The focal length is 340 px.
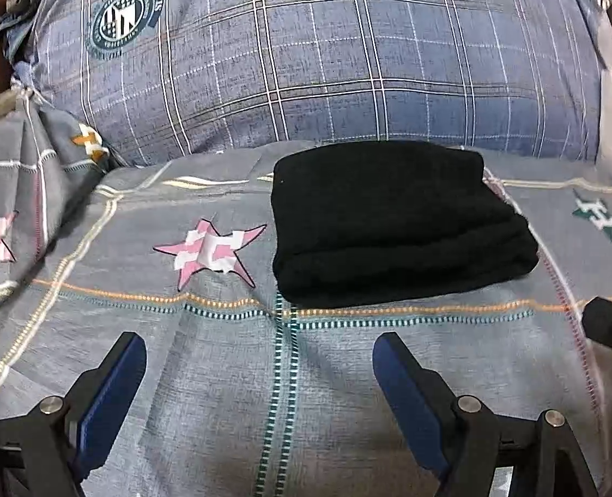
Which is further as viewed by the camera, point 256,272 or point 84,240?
point 84,240

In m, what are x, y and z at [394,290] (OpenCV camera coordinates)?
(0.060, 0.028, 0.218)

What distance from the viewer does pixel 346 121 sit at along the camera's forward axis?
0.486m

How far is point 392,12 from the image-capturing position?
417 mm

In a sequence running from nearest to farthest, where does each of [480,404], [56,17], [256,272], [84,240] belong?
[480,404], [256,272], [84,240], [56,17]

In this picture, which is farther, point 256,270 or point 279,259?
point 256,270

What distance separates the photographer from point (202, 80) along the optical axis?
44.9 cm

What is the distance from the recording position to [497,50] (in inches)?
16.78

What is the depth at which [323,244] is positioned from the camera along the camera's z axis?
7.86 inches

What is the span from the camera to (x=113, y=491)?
4.95 inches

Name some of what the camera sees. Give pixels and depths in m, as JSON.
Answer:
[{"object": "pillow", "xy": [314, 36], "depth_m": 0.432}, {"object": "pants", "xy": [401, 222], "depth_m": 0.204}, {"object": "bed", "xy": [314, 418], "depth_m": 0.170}]

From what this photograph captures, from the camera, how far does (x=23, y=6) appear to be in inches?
13.90

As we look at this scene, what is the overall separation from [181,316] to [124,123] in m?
0.408

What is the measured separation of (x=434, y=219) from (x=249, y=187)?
0.221 metres

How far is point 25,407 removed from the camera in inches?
6.07

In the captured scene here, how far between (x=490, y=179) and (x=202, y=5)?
490 millimetres

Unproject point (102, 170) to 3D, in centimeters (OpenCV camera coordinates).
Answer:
(-32.8, -12.9, 46.0)

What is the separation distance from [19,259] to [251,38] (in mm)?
439
